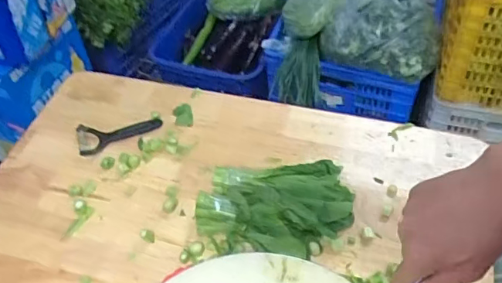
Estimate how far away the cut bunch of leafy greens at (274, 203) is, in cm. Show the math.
Opposite edges: (194, 215), (353, 204)
True span ≈ 22.4 cm
Span in the image = √((353 - 194)² + (215 - 204)²) = 159 px
Focal length ≈ 490 px
Distance = focal length · true span / span in the image = 490 · 22.4 / 159 = 69.0 cm
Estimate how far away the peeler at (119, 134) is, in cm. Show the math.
Opposite edges: (76, 132), (162, 124)
True span ≈ 15.0 cm
Span in the image = √((162 - 76)² + (132 - 124)²) = 86 px
Distance = focal length · true span / span in the image = 490 · 15.0 / 86 = 85.5 cm
